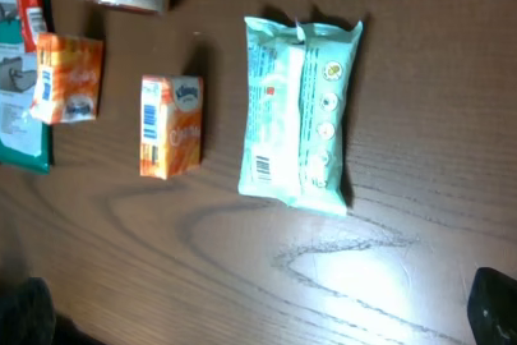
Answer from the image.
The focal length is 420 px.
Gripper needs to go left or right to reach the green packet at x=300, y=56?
right
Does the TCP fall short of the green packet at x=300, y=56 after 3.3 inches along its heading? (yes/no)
yes
